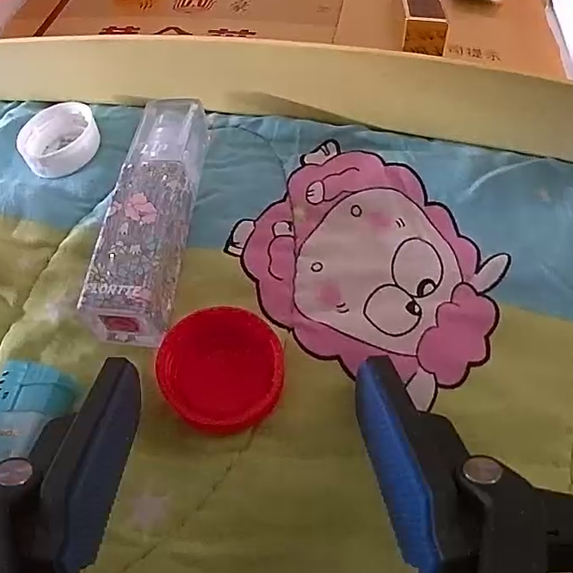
1. Were the white cap at pixel (x=58, y=141) swapped with the red cap at pixel (x=221, y=366), would the white cap at pixel (x=58, y=141) move toward the right side of the frame?
yes
2. In the camera image, which way does the gripper travel when it goes straight from the red cap at pixel (x=221, y=366) over to the white cap at pixel (x=58, y=141): right or left?
left
3. If the screen darkens row by row starting at the bottom, which of the white cap at pixel (x=58, y=141) or the red cap at pixel (x=221, y=366) goes dark first?
the red cap
4. Towing the red cap at pixel (x=221, y=366) and the white cap at pixel (x=58, y=141) away from the lens together, is the white cap at pixel (x=58, y=141) the trailing one?
no
